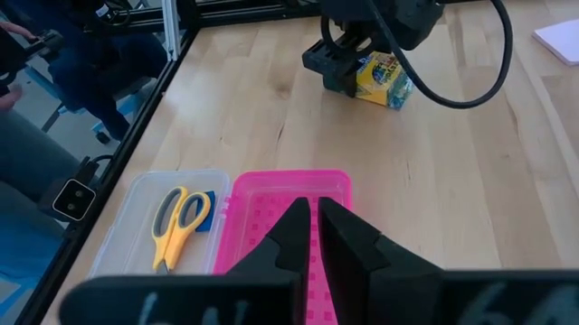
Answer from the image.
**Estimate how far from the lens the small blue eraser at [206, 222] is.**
approx. 35.0 cm

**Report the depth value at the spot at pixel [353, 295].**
approx. 7.1 cm

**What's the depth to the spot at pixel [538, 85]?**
approx. 36.9 cm

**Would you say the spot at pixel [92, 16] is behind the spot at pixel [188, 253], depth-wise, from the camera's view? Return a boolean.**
true

